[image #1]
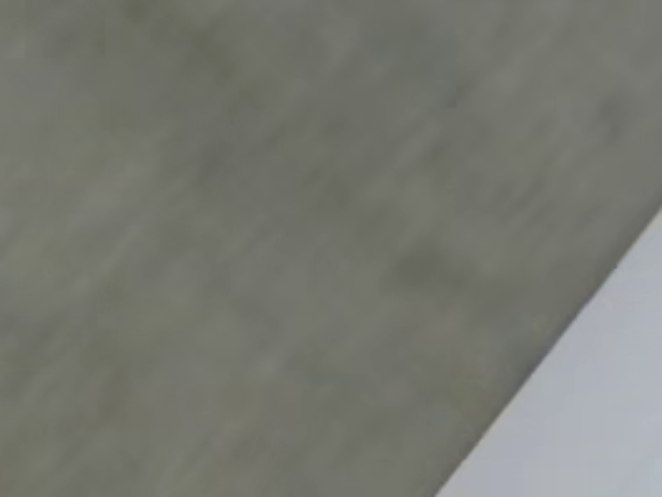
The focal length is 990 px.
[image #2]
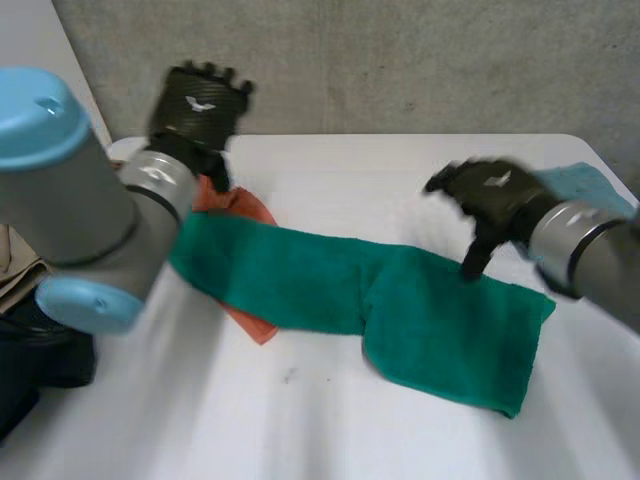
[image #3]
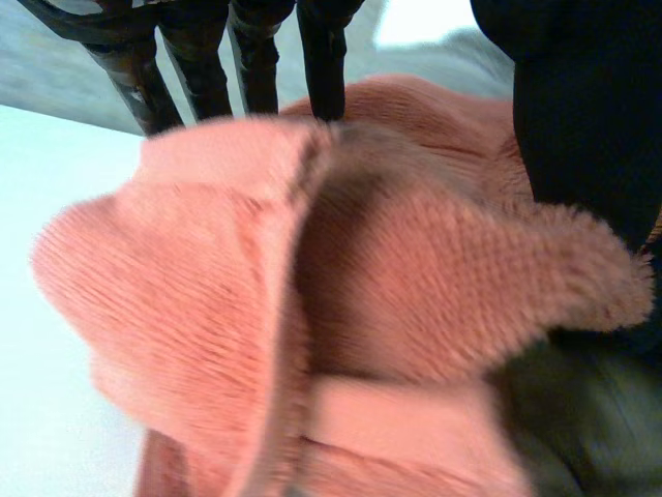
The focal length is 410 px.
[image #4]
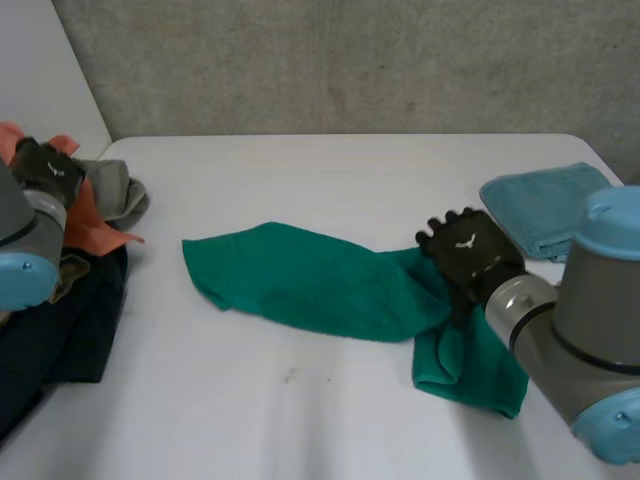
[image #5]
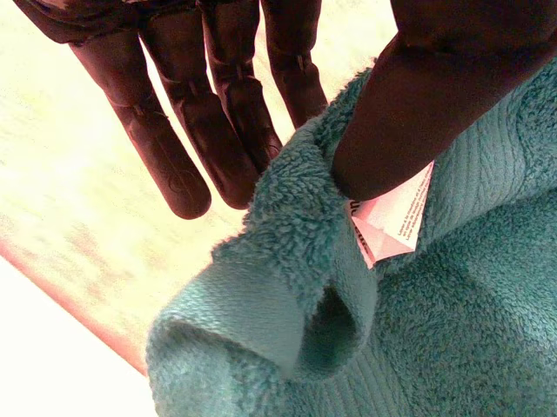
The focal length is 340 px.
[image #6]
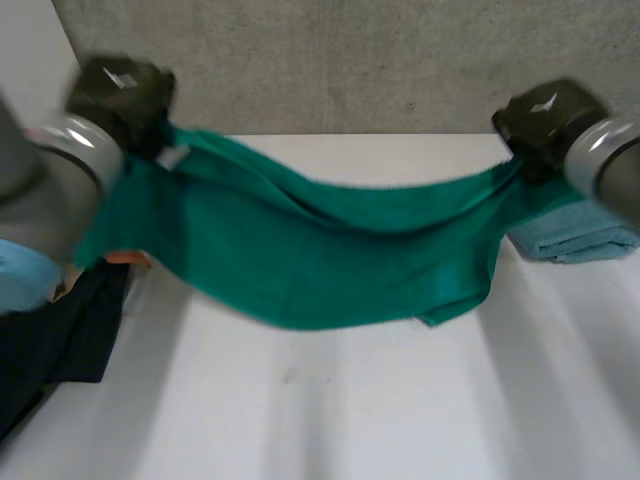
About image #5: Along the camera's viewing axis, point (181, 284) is 640 mm out.
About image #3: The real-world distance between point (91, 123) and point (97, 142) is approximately 38 mm.
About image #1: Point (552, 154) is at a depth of 705 mm.
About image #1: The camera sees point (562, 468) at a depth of 568 mm.
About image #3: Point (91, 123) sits 523 mm from the camera.
